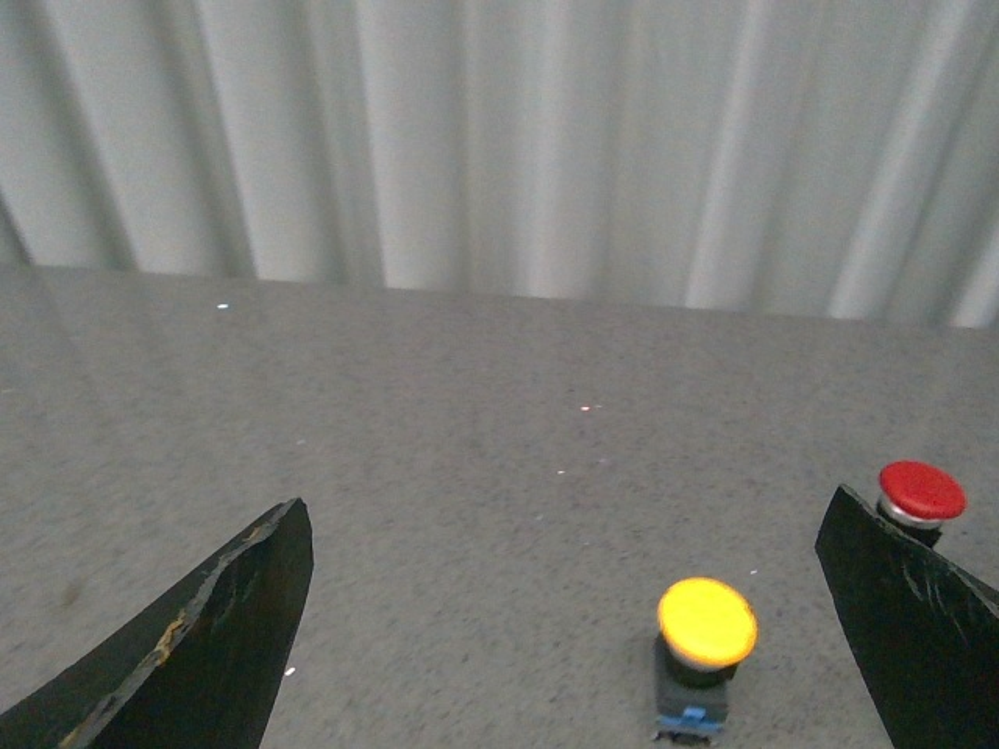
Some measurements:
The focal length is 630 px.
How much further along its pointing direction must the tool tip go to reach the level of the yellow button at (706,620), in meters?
0.086 m in the pointing direction.

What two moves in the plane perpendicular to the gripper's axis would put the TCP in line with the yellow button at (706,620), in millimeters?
The gripper should go 72 mm right and 136 mm down.

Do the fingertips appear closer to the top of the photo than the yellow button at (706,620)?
Yes.

